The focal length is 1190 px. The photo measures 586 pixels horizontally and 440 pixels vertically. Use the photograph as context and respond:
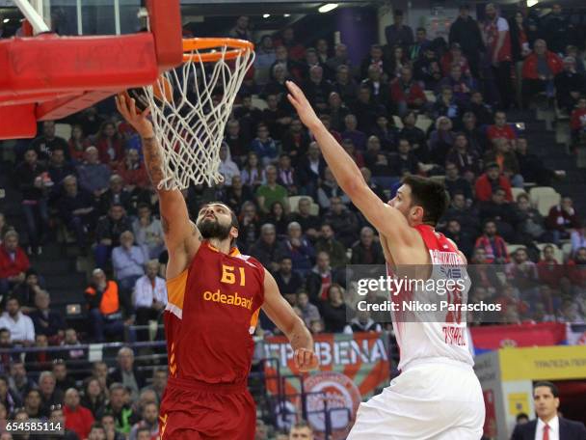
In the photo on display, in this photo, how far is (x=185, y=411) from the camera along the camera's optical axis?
21.4ft

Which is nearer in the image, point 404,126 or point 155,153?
point 155,153

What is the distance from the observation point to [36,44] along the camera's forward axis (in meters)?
5.53

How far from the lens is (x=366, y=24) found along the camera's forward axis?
74.9ft

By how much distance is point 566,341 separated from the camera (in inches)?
540

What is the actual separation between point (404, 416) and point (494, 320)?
8.72m

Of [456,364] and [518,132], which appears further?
[518,132]

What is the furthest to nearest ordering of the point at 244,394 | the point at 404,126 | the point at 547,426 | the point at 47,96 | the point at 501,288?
the point at 404,126
the point at 501,288
the point at 547,426
the point at 244,394
the point at 47,96

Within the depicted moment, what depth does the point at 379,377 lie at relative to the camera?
13680mm

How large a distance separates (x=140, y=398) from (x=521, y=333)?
4.42 m

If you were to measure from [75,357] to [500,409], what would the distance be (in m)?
4.93

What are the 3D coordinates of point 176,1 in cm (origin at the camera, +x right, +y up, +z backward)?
(-56, 105, -575)

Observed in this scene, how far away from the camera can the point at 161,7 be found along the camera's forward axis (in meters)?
5.69

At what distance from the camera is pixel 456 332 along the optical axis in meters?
6.41

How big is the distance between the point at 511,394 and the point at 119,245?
5890 mm

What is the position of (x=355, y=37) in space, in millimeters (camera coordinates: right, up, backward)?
(1186, 3486, -22766)

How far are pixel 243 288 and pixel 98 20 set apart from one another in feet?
5.91

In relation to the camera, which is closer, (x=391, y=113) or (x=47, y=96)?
(x=47, y=96)

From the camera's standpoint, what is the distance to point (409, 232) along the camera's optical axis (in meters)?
6.31

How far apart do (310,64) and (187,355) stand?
13.8 meters

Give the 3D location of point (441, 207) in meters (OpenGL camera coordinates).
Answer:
(0.82, 0.07, -6.55)

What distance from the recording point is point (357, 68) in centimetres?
2178

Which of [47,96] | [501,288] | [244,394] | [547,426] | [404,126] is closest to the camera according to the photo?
[47,96]
